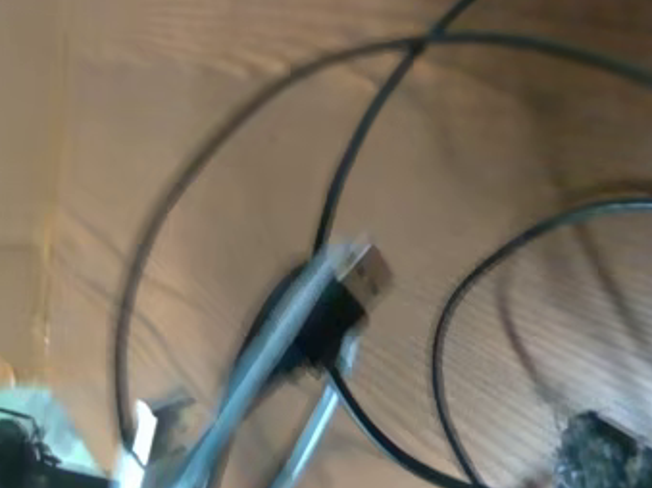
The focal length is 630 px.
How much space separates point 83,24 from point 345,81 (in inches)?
19.53

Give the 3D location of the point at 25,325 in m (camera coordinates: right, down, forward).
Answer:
(-0.422, 0.115, 0.848)

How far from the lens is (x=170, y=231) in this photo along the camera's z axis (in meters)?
0.541

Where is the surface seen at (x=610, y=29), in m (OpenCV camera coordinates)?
(0.107, -0.081, 0.243)

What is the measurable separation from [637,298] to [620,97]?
75 millimetres

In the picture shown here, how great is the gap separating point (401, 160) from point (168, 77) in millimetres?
296

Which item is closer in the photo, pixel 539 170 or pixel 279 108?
pixel 539 170

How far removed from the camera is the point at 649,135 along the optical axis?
232 mm

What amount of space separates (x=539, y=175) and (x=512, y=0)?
0.078 meters

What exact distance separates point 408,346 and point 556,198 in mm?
108

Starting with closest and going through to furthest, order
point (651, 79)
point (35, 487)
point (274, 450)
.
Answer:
1. point (35, 487)
2. point (651, 79)
3. point (274, 450)

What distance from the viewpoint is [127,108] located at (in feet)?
2.015

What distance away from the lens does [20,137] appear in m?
0.772

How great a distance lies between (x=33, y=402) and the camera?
890 millimetres

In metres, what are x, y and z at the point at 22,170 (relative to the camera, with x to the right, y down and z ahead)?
(-0.396, -0.096, 0.785)

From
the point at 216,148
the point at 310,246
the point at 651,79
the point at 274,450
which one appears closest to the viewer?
the point at 651,79

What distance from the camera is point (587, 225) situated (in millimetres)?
249

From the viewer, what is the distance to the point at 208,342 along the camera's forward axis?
19.14 inches

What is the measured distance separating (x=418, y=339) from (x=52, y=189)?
0.657 meters

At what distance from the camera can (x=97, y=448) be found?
69.8cm

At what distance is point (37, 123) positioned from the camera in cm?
77.9

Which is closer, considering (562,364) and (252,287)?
(562,364)

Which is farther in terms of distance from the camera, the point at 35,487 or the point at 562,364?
the point at 562,364
